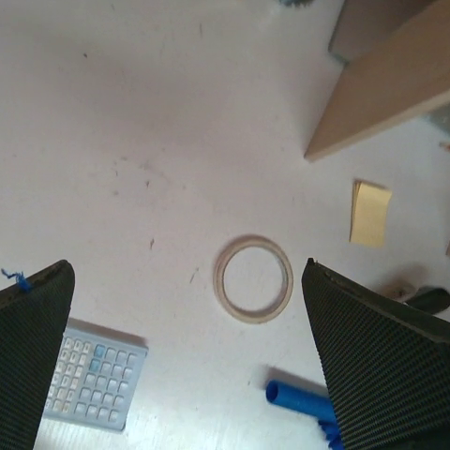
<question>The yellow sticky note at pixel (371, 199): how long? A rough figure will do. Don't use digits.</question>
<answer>seventy-six millimetres</answer>
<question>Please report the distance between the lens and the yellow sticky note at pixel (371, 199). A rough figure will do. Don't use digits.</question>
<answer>four hundred sixty-seven millimetres</answer>
